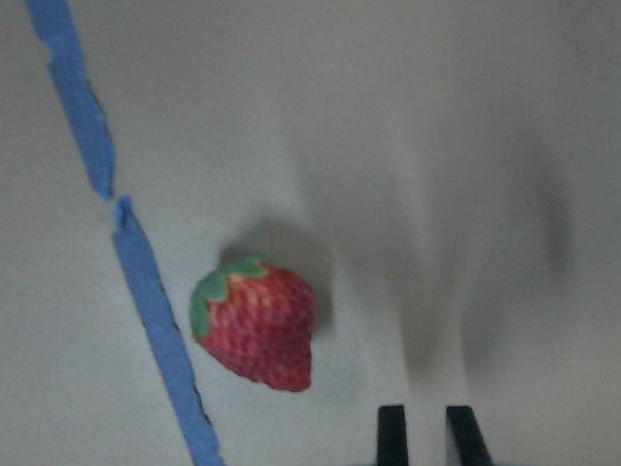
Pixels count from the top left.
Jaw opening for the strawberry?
3.1 centimetres.

